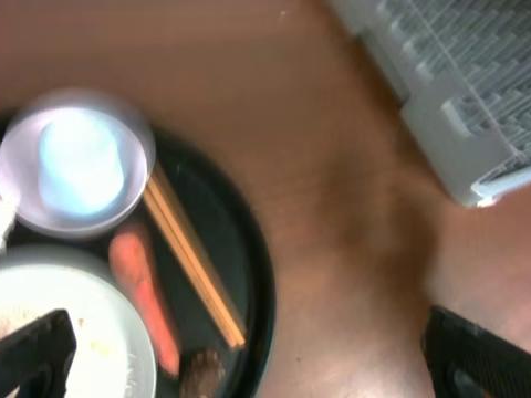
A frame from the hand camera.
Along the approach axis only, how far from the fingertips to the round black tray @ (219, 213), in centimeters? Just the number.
27.3

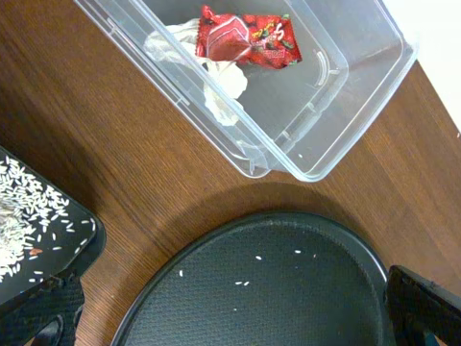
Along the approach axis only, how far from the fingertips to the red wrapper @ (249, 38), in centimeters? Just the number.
26.2

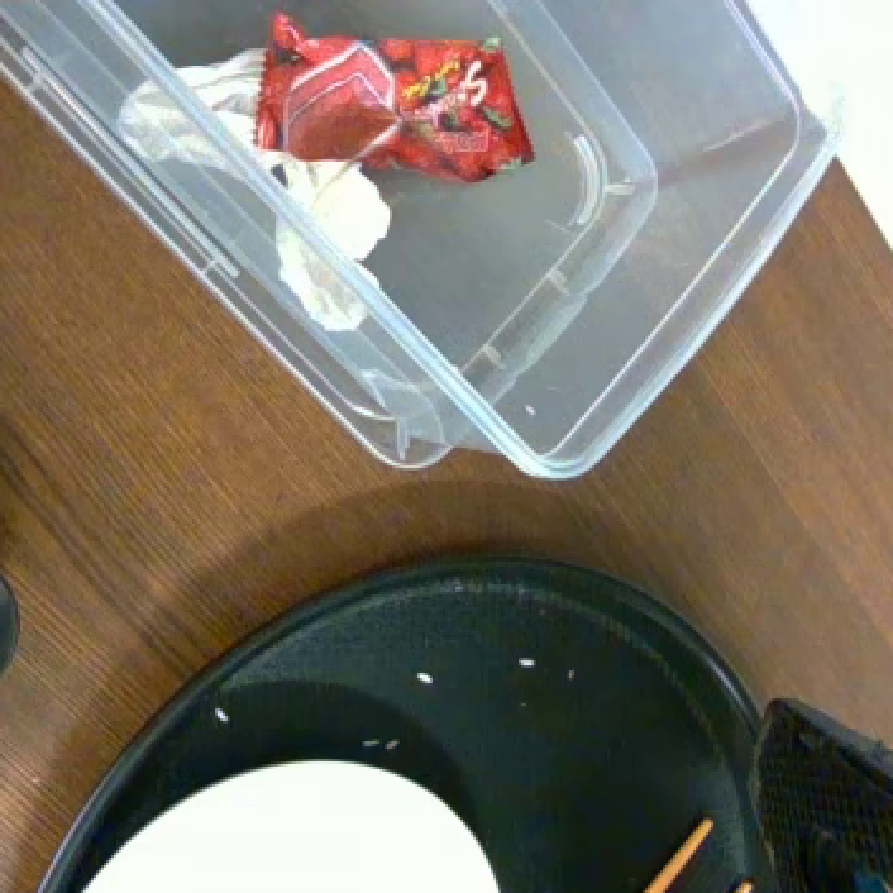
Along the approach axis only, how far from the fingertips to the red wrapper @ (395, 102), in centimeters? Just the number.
26.3

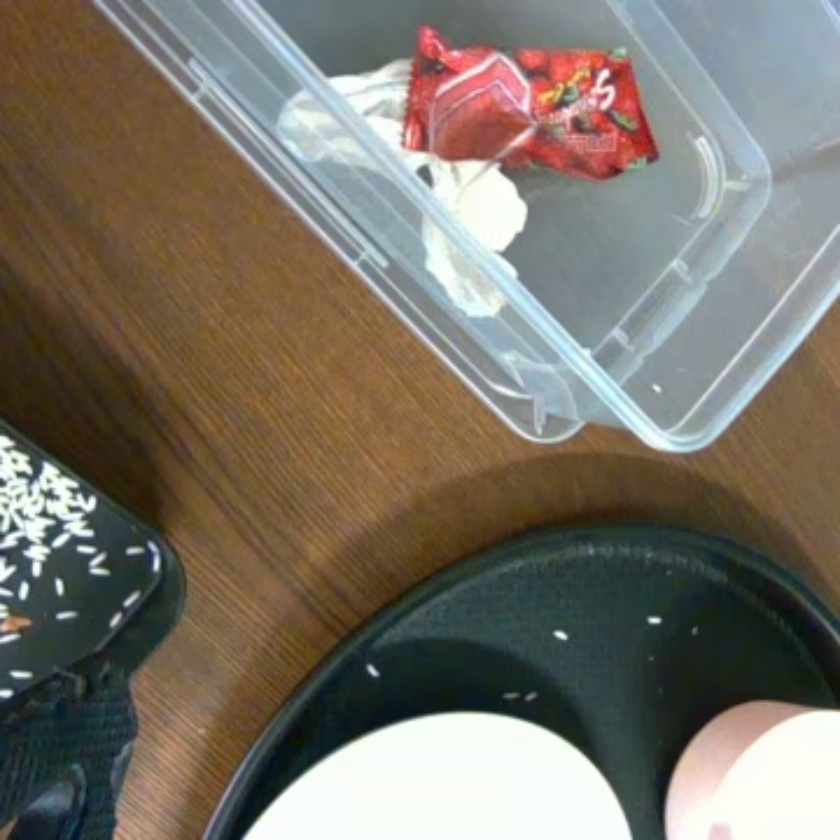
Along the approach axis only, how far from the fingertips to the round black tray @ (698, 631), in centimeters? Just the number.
21.9

